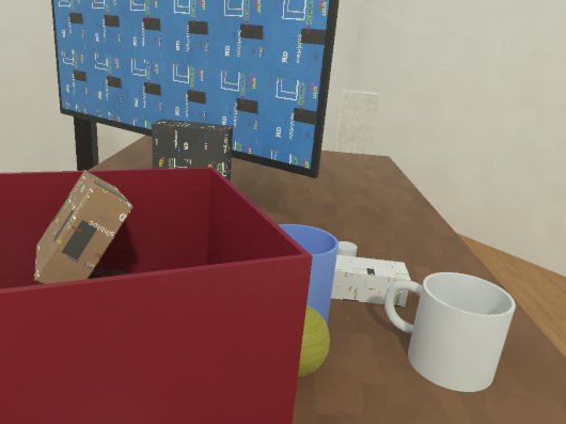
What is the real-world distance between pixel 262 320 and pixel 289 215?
0.56 m

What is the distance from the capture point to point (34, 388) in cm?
22.6

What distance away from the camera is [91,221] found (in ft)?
0.96

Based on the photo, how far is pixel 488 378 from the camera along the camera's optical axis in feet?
1.41

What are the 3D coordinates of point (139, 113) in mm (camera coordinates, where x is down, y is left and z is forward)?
(-165, 241, 776)

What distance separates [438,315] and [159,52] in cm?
56.1

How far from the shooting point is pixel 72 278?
0.29 metres

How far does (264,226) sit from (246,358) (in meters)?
0.09

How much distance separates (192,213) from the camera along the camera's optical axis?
0.44 metres

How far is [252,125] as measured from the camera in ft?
2.14

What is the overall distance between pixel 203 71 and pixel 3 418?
54.7 cm

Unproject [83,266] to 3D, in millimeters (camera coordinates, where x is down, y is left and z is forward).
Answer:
(35, 128, 295)

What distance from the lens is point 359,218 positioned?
0.85 meters

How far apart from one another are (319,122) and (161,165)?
0.21m

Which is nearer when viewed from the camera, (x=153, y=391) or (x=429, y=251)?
(x=153, y=391)

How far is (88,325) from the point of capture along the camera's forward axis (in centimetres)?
22.6

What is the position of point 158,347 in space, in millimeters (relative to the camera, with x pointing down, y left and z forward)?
(73, 67, 247)

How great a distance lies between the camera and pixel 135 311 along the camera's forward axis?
23.4 centimetres

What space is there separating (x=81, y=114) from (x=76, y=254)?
0.66 metres
